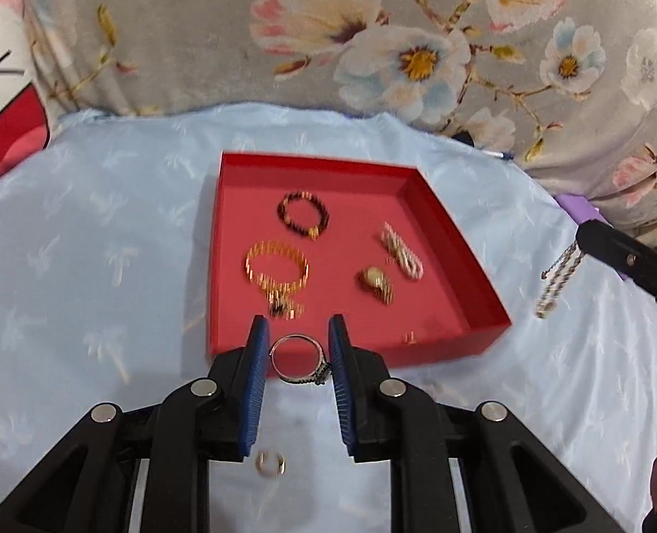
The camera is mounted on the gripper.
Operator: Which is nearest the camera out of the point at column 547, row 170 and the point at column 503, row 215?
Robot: The point at column 503, row 215 is in front.
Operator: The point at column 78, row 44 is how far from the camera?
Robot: It's roughly 31.5cm from the lens.
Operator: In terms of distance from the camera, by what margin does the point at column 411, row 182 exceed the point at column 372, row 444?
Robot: Approximately 34.5cm.
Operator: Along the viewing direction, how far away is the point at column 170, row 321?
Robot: Roughly 24.3cm from the viewpoint.
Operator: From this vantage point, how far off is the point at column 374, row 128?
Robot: 50.4cm, roughly.
